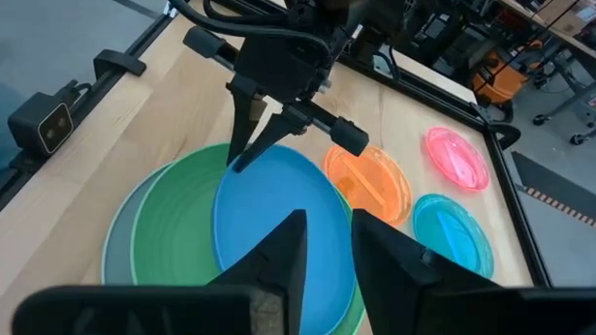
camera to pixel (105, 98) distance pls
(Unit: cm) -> Its depth is about 39.6 centimeters.
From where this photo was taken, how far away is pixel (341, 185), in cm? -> Roughly 47.3 centimeters.
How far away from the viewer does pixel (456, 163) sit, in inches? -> The camera is 25.2 inches from pixel (456, 163).
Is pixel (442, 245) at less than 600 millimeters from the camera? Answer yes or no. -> yes
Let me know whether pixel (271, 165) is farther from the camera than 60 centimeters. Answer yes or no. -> no
